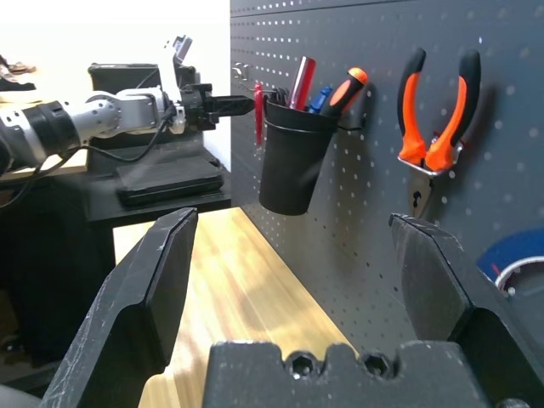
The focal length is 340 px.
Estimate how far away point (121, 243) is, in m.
0.661
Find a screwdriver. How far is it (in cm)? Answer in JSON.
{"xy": [346, 93], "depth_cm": 35.3}
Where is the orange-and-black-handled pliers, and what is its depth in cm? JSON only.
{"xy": [439, 159], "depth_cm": 27.7}
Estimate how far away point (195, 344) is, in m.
0.453
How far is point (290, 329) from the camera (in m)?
0.486
